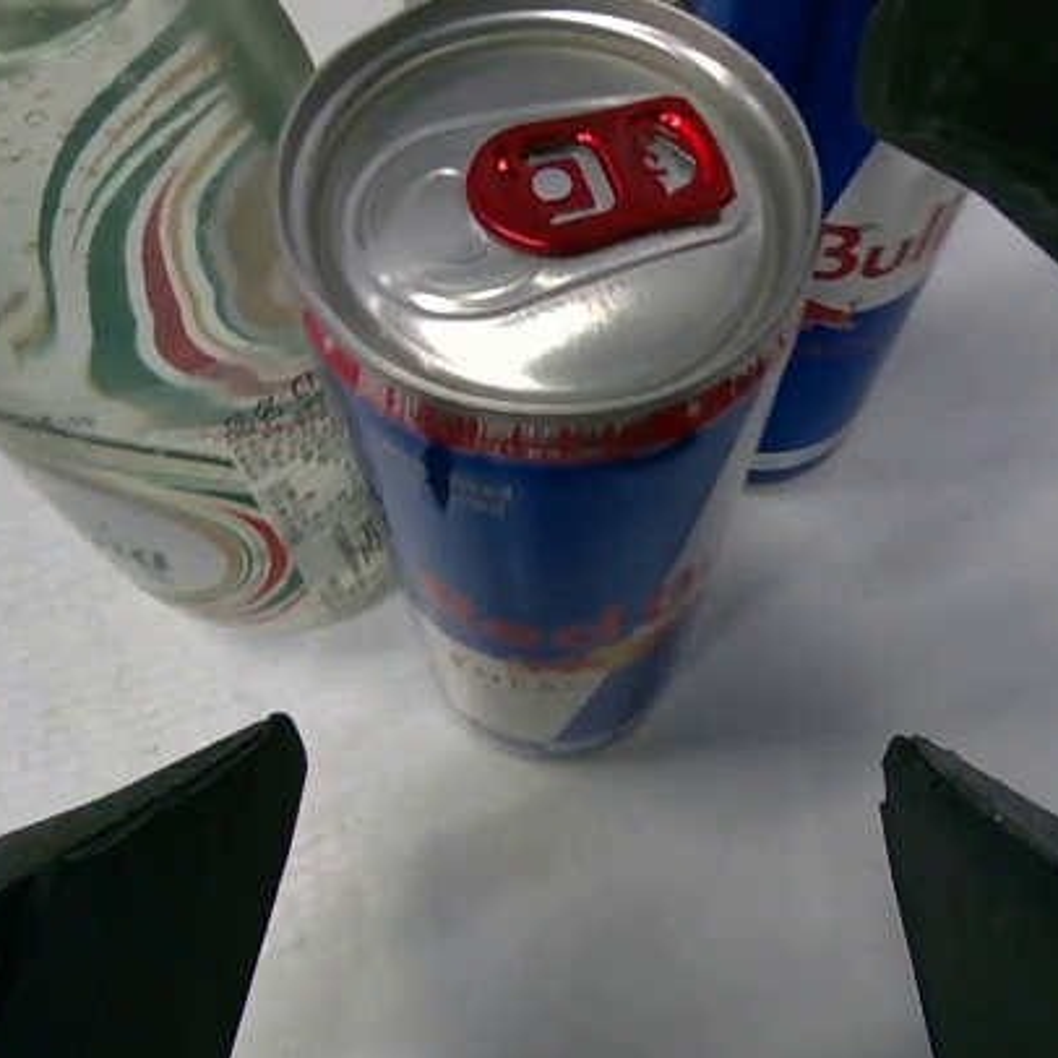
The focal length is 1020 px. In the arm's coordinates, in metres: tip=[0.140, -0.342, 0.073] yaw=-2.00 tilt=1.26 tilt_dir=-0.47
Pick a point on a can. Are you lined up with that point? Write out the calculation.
Can: pixel (548, 207)
Where the gripper would land if lowered vertically: (567, 831)
Gap right in the picture ≈ -0.010 m
Gap up in the picture ≈ 0.033 m
Picture right, in the arm's axes = (cos(yaw), sin(yaw)) = (cos(-2.00), sin(-2.00)) = (-0.416, -0.909)
Picture up, in the arm's axes = (-sin(yaw), cos(yaw)) = (0.909, -0.416)
Move = gap right × picture right + gap up × picture up = -0.010 × (-0.416, -0.909) + 0.033 × (0.909, -0.416) = (0.034, -0.005) m
New position = tip + move = (0.140, -0.342) + (0.034, -0.005) = (0.174, -0.347) m
Distance to move = √(0.034² + (-0.005)²) = 0.034 m
Lined up (within 0.02 m)? 0.034 ≥ 0.02, so no
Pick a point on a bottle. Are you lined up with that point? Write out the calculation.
Bottle: pixel (35, 118)
Where the gripper would land if lowered vertically: (567, 831)
Gap right in the picture ≈ -0.066 m
Gap up in the picture ≈ 0.052 m
Picture right, in the arm's axes = (cos(yaw), sin(yaw)) = (cos(-2.00), sin(-2.00)) = (-0.416, -0.909)
Picture up, in the arm's axes = (-sin(yaw), cos(yaw)) = (0.909, -0.416)
Move = gap right × picture right + gap up × picture up = -0.066 × (-0.416, -0.909) + 0.052 × (0.909, -0.416) = (0.075, 0.038) m
New position = tip + move = (0.140, -0.342) + (0.075, 0.038) = (0.215, -0.304) m
Distance to move = √(0.075² + 0.038²) = 0.084 m
Lined up (within 0.02 m)? 0.084 ≥ 0.02, so no
